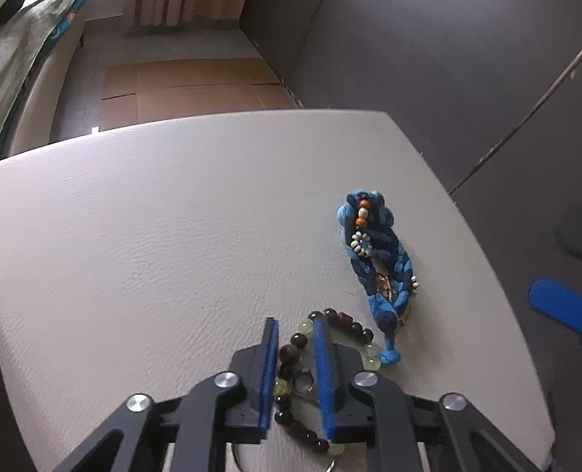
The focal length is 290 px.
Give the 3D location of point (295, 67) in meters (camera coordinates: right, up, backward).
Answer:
(0.014, 0.645, -0.984)

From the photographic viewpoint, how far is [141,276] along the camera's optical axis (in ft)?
0.412

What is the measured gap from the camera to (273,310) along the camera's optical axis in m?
0.139

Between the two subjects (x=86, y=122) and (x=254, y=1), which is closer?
(x=86, y=122)

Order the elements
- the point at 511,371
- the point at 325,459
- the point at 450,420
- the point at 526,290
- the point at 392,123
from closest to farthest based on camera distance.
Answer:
the point at 450,420, the point at 325,459, the point at 511,371, the point at 392,123, the point at 526,290

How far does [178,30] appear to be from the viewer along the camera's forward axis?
45.51 inches

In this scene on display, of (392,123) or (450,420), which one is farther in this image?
(392,123)

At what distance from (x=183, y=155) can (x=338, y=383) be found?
155mm

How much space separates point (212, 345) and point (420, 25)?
750mm

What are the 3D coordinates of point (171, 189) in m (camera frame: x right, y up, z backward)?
(-0.067, 0.027, -0.155)

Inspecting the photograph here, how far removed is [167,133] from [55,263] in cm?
11.0

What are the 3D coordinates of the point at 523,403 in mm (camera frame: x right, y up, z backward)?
(185, -130, -146)

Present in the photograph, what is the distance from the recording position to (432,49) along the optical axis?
506 millimetres

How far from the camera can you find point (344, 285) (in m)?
0.157

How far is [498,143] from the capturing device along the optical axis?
44.6 cm

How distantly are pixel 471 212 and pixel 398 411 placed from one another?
1.985 ft

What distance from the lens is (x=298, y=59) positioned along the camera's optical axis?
3.132 feet

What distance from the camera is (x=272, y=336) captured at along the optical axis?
0.103 meters

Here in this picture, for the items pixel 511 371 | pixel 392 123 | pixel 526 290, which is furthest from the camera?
pixel 526 290

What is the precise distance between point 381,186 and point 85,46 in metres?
1.553

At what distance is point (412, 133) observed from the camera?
0.633 metres

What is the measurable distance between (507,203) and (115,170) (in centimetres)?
61.2

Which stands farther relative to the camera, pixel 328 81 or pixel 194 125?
pixel 328 81
